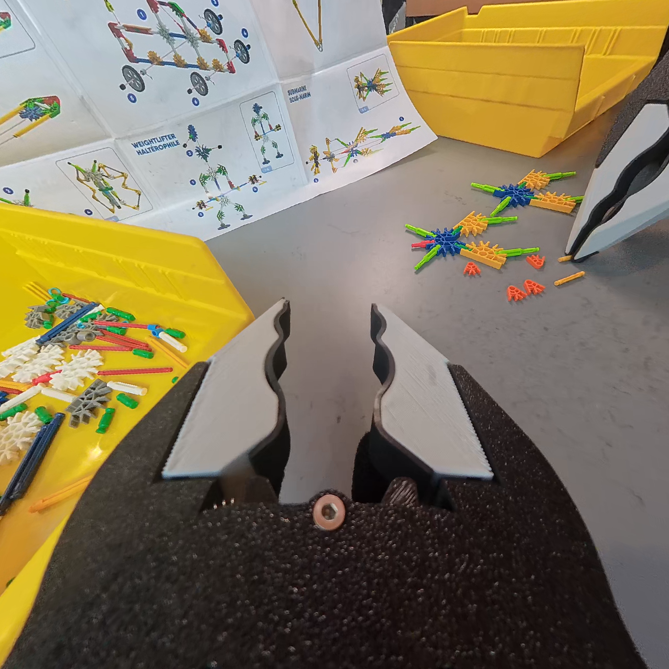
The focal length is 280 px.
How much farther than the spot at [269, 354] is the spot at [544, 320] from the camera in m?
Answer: 0.11
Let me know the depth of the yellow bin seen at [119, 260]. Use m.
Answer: 0.20
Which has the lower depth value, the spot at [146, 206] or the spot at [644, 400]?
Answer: spot at [644, 400]
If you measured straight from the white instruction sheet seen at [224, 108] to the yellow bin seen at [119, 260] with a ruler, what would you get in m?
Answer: 0.23
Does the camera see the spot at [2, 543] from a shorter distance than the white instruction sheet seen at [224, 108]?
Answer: yep
